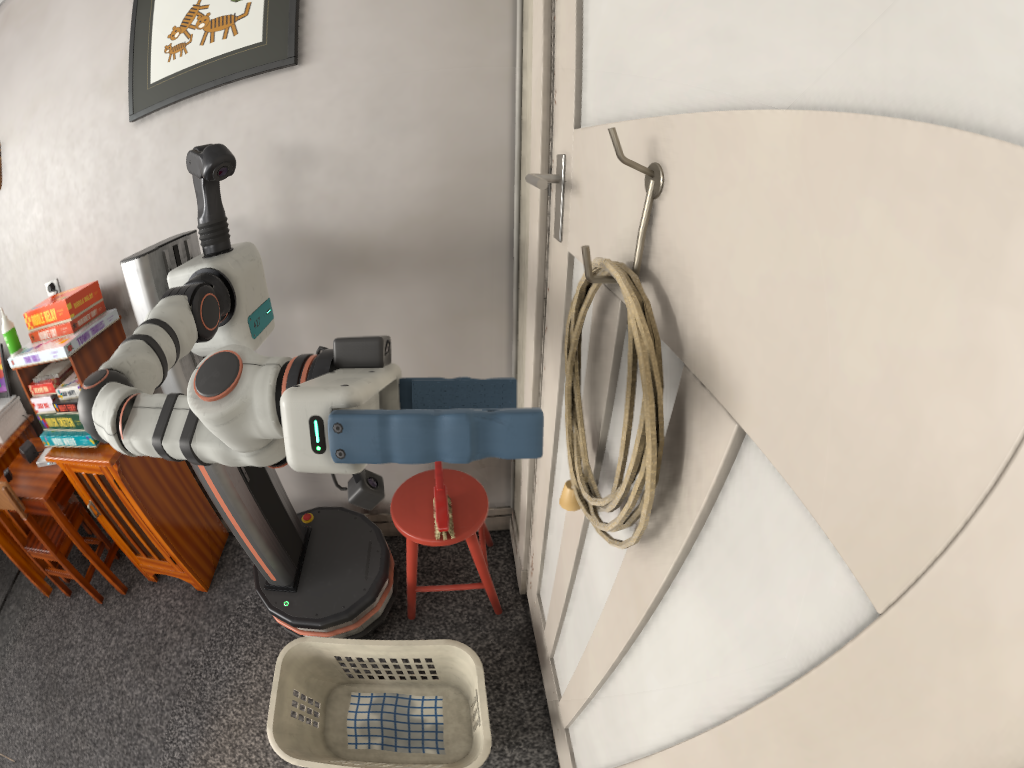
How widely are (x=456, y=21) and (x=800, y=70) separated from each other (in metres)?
0.936

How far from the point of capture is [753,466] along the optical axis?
21.8 centimetres

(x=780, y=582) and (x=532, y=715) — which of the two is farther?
(x=532, y=715)

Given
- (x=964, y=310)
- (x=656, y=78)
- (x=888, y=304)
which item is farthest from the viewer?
(x=656, y=78)

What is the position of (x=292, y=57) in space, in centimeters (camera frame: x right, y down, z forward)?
(-52.6, -78.3, 64.2)

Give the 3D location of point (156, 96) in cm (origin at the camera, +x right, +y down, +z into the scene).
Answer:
(-96.0, -77.7, 58.1)

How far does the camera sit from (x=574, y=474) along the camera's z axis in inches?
18.85

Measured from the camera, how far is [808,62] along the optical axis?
118 millimetres

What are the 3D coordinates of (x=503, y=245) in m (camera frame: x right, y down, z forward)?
(-0.022, -0.361, 1.011)

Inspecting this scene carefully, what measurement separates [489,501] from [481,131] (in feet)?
4.109

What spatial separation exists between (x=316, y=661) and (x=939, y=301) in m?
1.387

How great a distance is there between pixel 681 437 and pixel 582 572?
1.427ft

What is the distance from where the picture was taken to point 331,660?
91.5 centimetres

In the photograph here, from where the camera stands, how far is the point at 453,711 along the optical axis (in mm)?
937

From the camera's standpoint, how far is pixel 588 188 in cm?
45.4

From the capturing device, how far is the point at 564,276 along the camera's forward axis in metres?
0.607

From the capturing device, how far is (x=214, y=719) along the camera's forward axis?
2.424 ft

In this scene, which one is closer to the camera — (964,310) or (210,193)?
(964,310)

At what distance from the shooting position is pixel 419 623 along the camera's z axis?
1206 mm

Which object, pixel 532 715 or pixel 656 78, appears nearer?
pixel 656 78

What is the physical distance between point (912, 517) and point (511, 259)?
102.5 cm

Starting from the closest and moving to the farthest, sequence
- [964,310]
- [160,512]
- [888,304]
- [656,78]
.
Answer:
[964,310], [888,304], [656,78], [160,512]

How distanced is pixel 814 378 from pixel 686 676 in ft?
0.956
